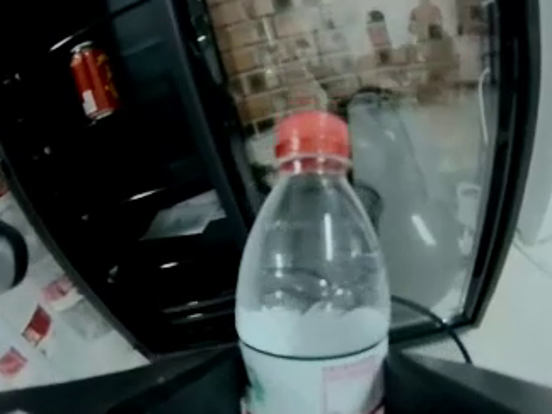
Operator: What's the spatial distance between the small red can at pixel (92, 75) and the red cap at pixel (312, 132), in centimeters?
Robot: Roughly 40.8 cm in a straight line.
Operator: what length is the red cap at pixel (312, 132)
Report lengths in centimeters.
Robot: Approximately 2.8 cm.
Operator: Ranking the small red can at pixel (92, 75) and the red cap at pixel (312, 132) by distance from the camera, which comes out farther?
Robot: Probably the small red can.
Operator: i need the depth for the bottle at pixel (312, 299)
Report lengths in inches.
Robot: That's 3.1 in.
